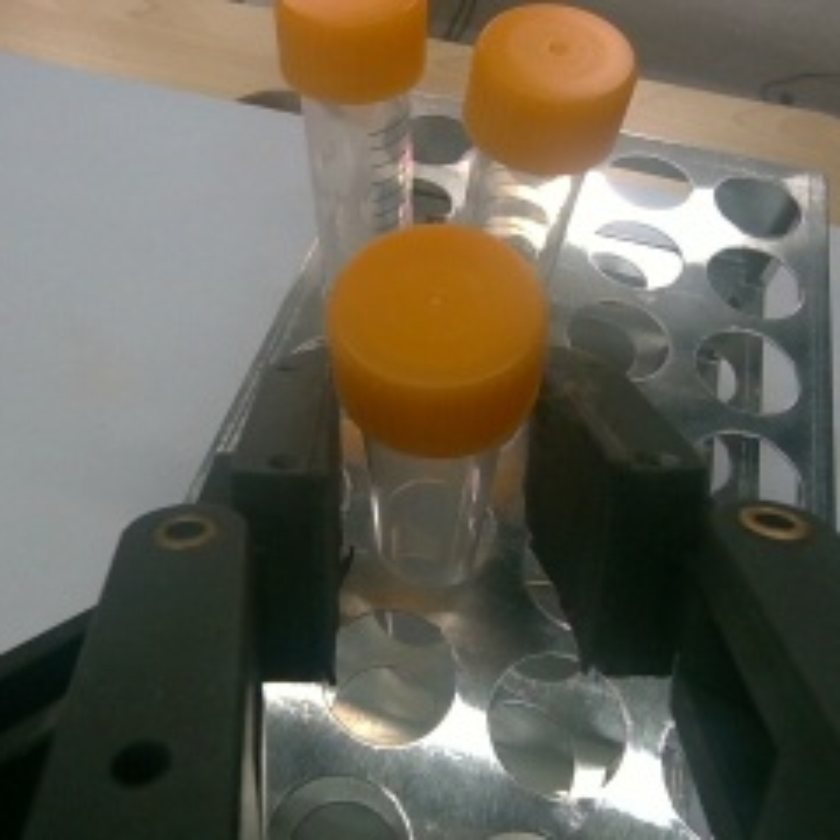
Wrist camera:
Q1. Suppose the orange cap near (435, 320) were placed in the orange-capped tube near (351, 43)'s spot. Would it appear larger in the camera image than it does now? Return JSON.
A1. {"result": "no"}

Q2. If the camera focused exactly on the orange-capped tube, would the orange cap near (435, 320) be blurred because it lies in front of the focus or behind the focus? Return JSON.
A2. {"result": "in front of the focus"}

